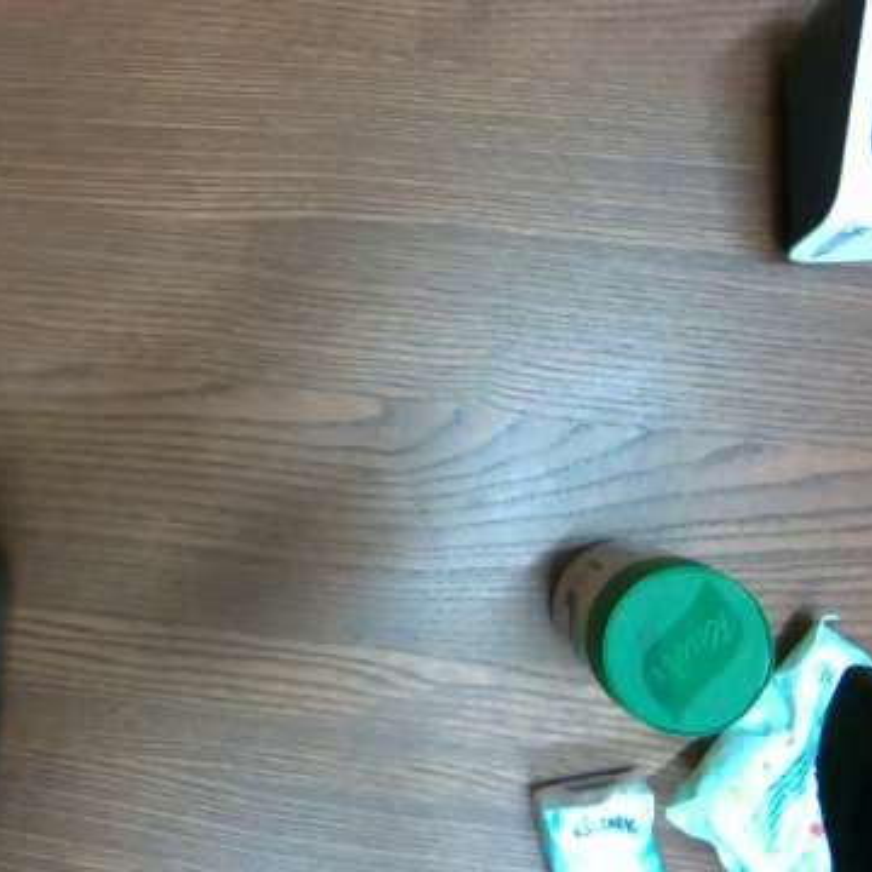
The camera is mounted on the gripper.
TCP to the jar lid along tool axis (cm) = 16.2
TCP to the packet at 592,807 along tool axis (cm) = 17.3
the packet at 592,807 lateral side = right
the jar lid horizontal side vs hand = right
